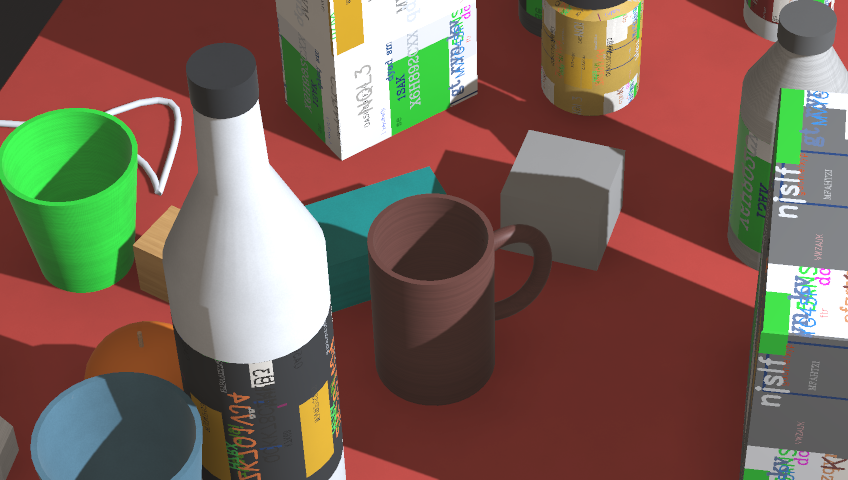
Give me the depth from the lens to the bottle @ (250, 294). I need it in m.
1.0 m
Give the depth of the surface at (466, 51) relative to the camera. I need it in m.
1.4 m
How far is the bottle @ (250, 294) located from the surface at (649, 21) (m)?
0.5 m
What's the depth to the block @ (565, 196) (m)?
1.3 m
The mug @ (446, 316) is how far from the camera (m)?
1.2 m
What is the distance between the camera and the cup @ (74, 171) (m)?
1.3 m
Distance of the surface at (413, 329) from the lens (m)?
1.2 m
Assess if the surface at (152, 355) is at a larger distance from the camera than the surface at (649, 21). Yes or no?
no
